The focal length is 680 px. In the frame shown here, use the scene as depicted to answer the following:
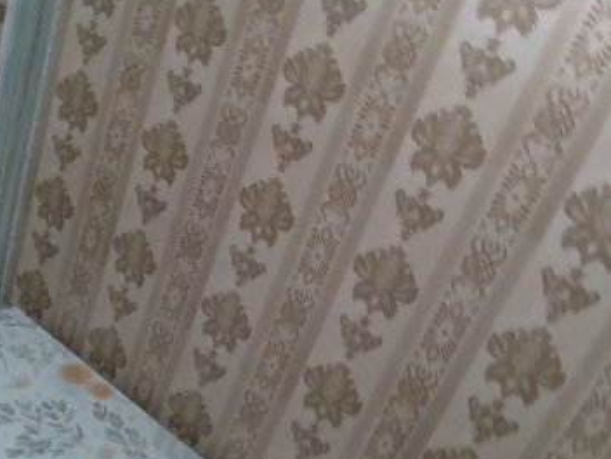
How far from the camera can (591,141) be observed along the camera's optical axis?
0.53 m

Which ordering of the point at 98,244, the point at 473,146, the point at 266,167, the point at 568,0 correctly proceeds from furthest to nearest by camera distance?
the point at 98,244, the point at 266,167, the point at 473,146, the point at 568,0

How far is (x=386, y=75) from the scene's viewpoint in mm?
600

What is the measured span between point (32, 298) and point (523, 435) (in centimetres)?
63.5

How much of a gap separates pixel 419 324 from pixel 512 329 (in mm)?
83

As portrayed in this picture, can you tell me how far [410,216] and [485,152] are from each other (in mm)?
86

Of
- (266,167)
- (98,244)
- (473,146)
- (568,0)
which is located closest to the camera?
(568,0)

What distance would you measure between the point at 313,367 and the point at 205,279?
0.15 metres

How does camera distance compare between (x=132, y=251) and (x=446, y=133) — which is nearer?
(x=446, y=133)

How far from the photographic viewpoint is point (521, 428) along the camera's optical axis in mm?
587

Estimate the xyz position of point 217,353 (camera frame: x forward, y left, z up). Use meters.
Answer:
(0.742, 0.097, -0.137)

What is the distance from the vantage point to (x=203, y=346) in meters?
0.75

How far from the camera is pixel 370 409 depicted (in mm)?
657

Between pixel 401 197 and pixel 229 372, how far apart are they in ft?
0.92

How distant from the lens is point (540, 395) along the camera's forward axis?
22.60 inches

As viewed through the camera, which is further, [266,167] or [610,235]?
[266,167]

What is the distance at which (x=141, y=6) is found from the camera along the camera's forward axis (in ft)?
2.36

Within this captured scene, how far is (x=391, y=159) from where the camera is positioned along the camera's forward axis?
0.61 meters

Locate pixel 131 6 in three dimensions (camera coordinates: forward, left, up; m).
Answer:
(0.727, 0.187, 0.238)

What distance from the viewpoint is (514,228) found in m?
0.57

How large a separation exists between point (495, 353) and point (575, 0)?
28.8cm

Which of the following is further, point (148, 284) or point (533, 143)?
point (148, 284)

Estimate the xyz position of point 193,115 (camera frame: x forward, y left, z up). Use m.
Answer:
(0.710, 0.117, 0.118)
